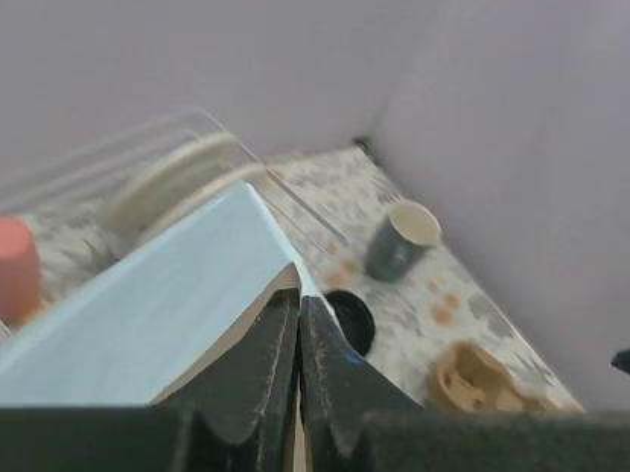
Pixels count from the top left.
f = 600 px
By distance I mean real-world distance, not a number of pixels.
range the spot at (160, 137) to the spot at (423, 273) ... 460 millimetres
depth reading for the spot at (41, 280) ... 716 millimetres
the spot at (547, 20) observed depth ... 855 millimetres
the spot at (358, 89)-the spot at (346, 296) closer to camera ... the spot at (346, 296)
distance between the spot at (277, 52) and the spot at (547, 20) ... 388 millimetres
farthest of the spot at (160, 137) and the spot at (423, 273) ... the spot at (423, 273)
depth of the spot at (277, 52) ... 845 millimetres
